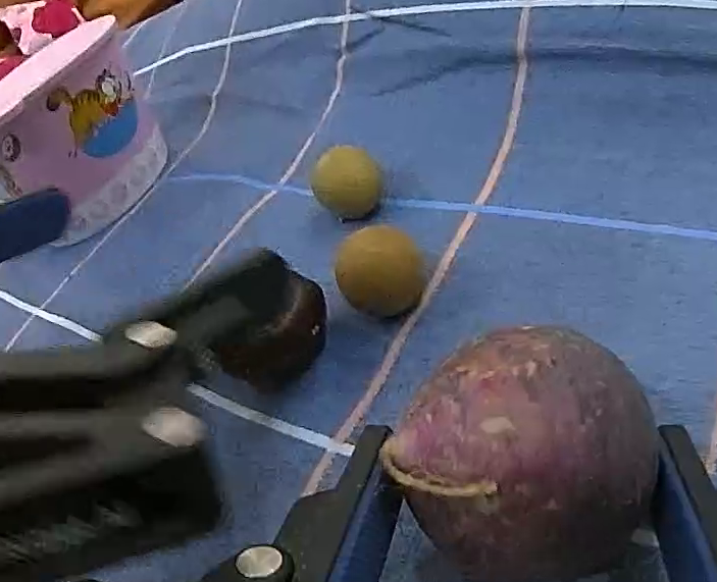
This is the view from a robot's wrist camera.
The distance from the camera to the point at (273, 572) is 78mm.
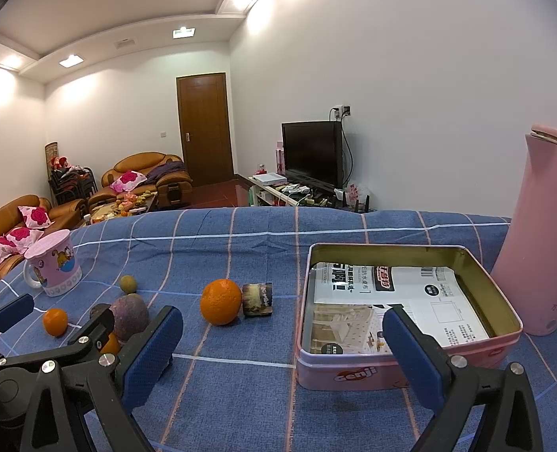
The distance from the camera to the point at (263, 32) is 2297mm.
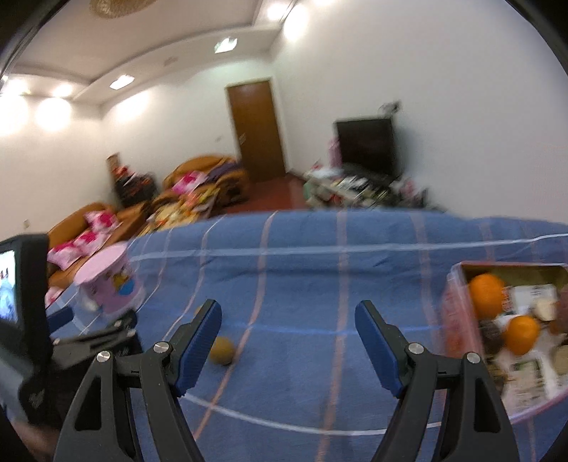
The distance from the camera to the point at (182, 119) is 3456mm.
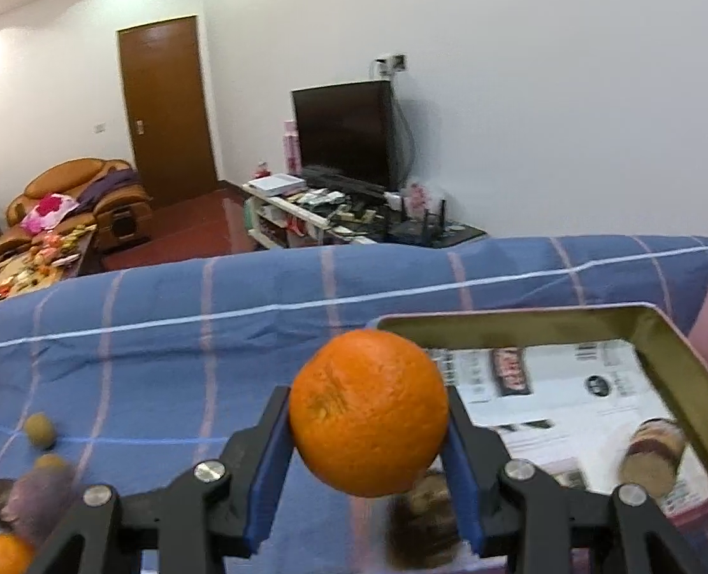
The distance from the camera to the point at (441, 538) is 133mm.
